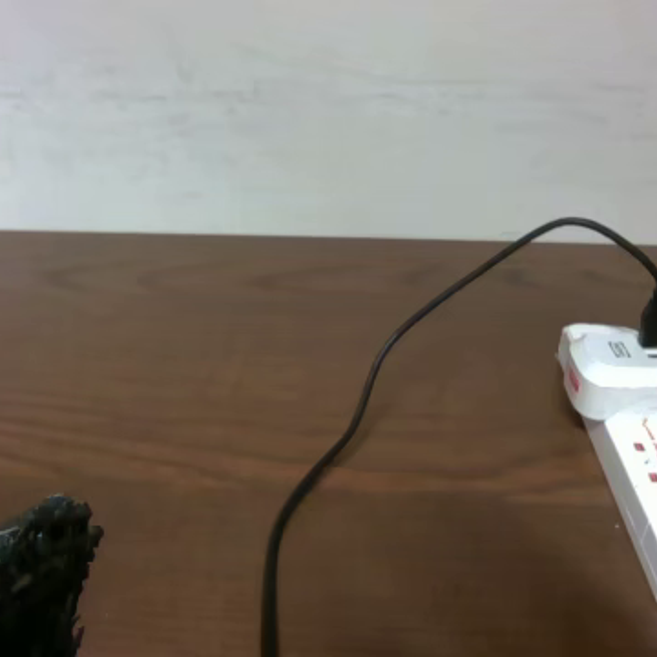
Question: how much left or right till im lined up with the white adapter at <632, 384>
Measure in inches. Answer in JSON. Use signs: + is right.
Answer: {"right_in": 5.7}

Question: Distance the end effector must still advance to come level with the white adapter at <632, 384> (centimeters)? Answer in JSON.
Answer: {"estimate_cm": 21.2}

